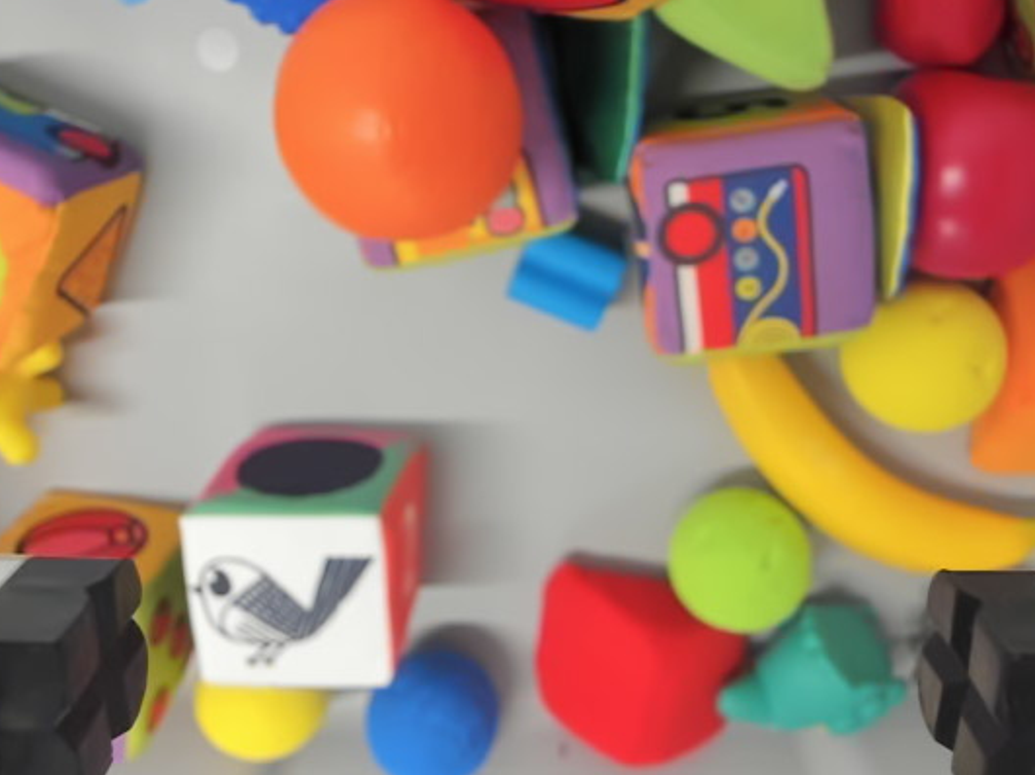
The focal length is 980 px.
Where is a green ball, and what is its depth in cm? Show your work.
Pixel: (741, 557)
Edges: (739, 487), (739, 633)
Size in pixels = 633 - 487 = 146 px
Actual size ≈ 6.1 cm
Distance = focal length × actual size / size in pixels = 980 × 6.1 / 146 = 40.9 cm
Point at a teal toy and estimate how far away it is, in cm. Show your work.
Pixel: (815, 670)
Edges: (776, 729), (880, 625)
Size in pixels = √((880 - 776)² + (729 - 625)²) = 147 px
Actual size ≈ 6.9 cm
Distance = focal length × actual size / size in pixels = 980 × 6.9 / 147 = 46.0 cm
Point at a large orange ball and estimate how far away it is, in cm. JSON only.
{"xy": [402, 110], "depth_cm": 26.1}
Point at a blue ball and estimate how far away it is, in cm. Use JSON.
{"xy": [431, 713], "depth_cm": 44.2}
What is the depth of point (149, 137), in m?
0.416
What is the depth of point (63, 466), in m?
0.464
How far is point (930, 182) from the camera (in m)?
0.352
